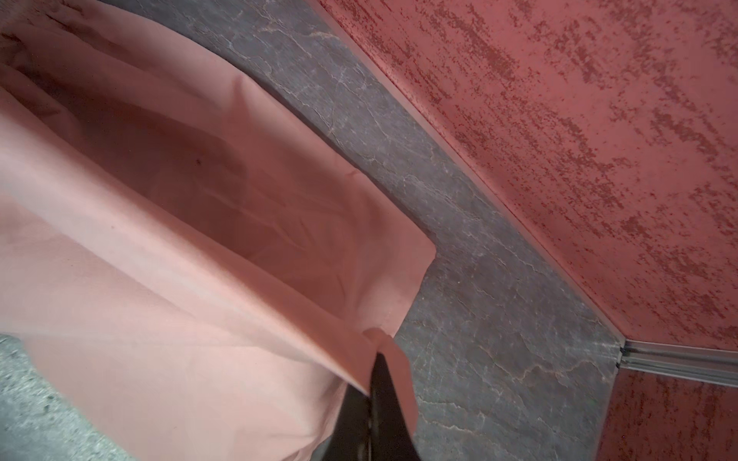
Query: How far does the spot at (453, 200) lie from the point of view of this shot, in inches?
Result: 15.8 in or so.
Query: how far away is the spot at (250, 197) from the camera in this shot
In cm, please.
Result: The camera is 28.8 cm from the spot at (250, 197).
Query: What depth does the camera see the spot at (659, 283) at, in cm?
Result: I'd say 36.9 cm.
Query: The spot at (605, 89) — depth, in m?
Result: Roughly 0.272 m from the viewpoint.
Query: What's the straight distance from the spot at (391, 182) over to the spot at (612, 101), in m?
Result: 0.253 m
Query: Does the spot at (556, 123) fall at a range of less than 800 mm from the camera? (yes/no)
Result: Yes
